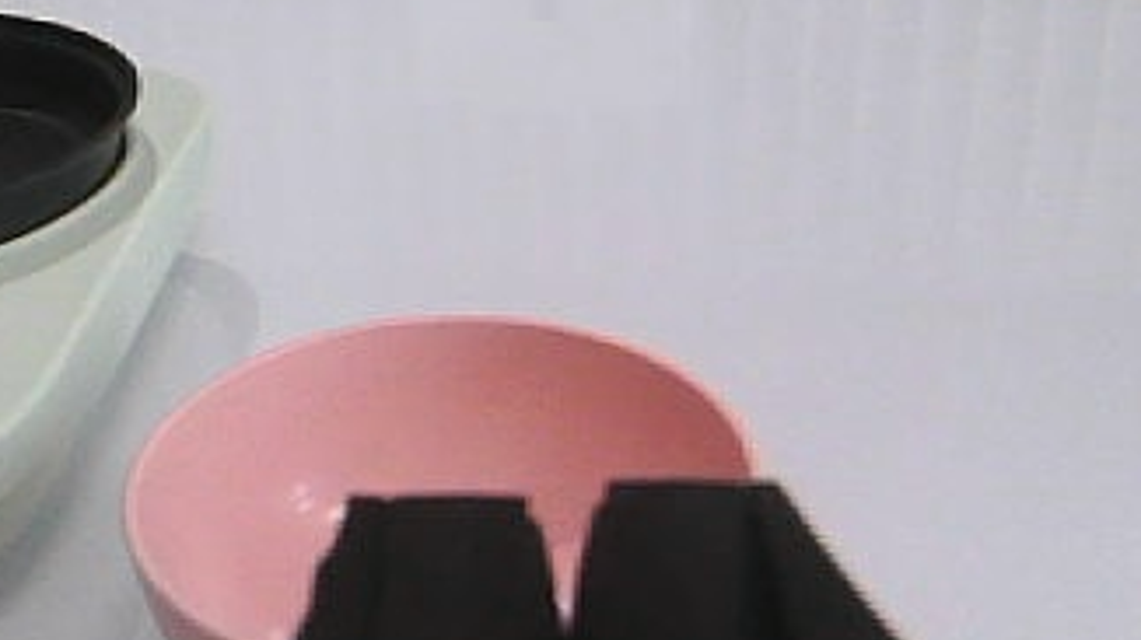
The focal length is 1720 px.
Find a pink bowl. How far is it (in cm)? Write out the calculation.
Location: (547, 414)
Opposite edges: (144, 576), (685, 372)
Span in pixels = √((685 - 144)² + (576 - 372)²) = 578 px
Physical span ≈ 12.5 cm
Depth = focal length × physical span / span in pixels = 1720 × 12.5 / 578 = 37.2 cm
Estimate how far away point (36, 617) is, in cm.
40.9
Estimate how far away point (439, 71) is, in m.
0.75
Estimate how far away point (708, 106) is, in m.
0.71
